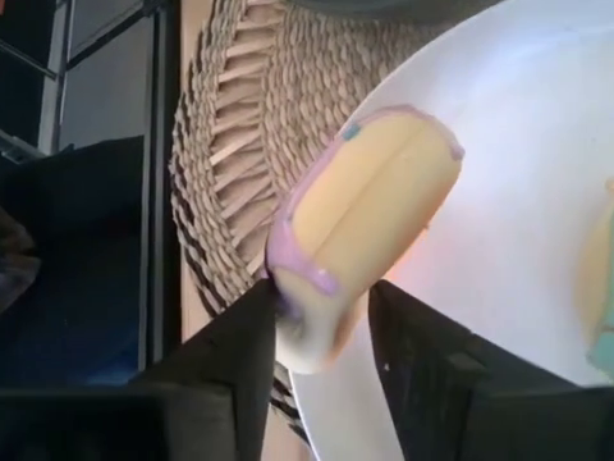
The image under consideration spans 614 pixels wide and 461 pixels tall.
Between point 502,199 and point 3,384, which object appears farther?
point 3,384

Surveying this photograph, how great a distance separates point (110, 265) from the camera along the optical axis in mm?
623

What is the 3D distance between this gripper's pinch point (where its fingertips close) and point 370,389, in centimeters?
5.4

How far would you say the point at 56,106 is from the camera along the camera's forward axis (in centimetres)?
210.1

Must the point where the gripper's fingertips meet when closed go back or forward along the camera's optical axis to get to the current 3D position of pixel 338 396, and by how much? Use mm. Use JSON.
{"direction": "forward", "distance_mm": 36}

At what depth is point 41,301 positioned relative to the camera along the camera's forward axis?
23.05 inches

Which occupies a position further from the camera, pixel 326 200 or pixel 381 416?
pixel 381 416

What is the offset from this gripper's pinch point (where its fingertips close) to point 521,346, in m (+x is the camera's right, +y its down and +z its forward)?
(0.060, 0.017, 0.020)

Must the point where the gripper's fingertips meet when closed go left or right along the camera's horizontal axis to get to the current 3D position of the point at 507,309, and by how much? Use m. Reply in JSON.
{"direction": "right", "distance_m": 0.058}

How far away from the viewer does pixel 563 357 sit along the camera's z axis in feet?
0.401

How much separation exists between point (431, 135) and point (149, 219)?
0.195m

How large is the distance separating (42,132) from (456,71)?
7.595 ft

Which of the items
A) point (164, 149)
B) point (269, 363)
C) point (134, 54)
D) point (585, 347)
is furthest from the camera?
point (134, 54)

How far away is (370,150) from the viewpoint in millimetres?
99

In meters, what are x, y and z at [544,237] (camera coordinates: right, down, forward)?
(0.076, 0.002, 0.134)

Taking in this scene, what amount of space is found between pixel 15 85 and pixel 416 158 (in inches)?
96.77

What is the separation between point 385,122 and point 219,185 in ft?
0.463

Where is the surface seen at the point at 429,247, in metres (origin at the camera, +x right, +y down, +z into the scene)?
(0.044, 0.006, 0.152)

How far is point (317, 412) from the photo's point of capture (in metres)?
0.147

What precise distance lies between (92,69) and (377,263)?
7.787 feet

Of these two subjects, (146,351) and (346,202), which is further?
(146,351)

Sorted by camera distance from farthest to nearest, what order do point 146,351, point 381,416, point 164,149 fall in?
point 164,149 → point 146,351 → point 381,416

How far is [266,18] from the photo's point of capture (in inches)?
9.48

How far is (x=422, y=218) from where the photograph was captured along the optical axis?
99 millimetres

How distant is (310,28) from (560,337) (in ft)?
0.600

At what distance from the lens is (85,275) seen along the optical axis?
0.611 meters

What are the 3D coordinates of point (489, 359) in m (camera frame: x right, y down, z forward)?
(0.028, 0.020, 0.064)
